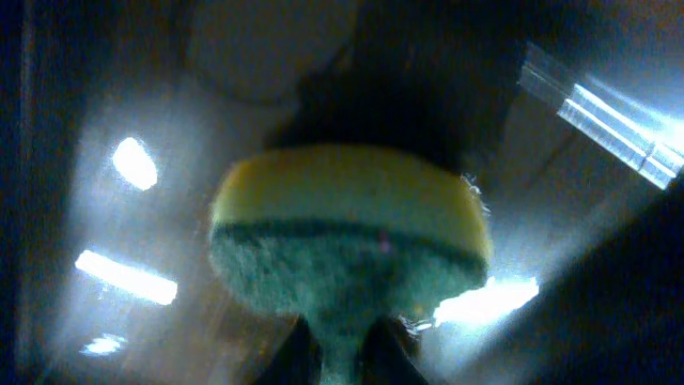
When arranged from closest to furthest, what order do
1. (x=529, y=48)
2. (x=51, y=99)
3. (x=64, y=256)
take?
(x=529, y=48) < (x=51, y=99) < (x=64, y=256)

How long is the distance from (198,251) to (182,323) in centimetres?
4.3

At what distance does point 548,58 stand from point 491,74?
1.2 cm

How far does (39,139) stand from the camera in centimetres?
10.3

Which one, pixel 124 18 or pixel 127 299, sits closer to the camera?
pixel 124 18

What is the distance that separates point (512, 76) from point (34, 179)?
0.143m

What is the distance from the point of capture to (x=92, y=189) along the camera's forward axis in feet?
0.361

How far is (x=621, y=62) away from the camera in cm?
7.0

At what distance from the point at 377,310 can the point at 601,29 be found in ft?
0.242

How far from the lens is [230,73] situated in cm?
8.4

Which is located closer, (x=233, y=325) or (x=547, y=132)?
(x=547, y=132)

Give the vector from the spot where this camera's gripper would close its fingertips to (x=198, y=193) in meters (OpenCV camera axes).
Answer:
(-0.043, -0.034, 0.009)

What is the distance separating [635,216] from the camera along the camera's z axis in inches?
3.45

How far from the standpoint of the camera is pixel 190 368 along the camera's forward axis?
0.158 metres

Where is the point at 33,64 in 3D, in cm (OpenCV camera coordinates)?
(-8.1, -3.3, 9.0)

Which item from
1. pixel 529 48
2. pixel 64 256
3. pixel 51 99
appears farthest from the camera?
pixel 64 256

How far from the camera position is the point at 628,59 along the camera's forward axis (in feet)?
0.229

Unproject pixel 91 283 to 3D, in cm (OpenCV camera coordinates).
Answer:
(-10.0, 3.6, 13.6)

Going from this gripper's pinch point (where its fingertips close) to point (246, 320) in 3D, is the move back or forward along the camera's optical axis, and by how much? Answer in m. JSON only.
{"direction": "forward", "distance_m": 0.038}

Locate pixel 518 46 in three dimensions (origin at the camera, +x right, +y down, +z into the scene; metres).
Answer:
(0.037, -0.031, 0.072)

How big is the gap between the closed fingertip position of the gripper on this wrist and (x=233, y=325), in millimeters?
62

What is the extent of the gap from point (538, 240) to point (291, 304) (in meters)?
0.069

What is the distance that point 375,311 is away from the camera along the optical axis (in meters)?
0.078

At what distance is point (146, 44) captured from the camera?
8.3 centimetres

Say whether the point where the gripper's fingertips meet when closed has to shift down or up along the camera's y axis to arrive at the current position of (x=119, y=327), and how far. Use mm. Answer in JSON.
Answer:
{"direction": "down", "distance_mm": 25}

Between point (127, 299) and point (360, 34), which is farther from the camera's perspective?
point (127, 299)

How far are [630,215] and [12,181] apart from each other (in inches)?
7.09
